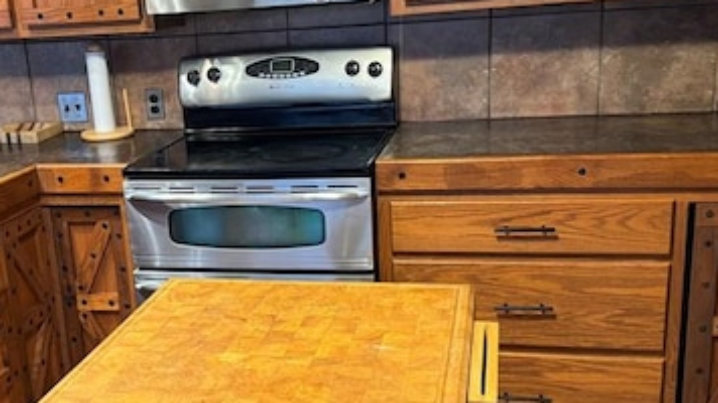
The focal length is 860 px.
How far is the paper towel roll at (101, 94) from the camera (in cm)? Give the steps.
Opposite edges: (97, 44), (104, 134)
Real size ≈ 31.2 cm
Size in pixels = √((104 − 97)² + (134 − 44)²) = 90 px
Distance = focal length × real size / size in pixels = 860 × 31.2 / 90 = 298.1 cm
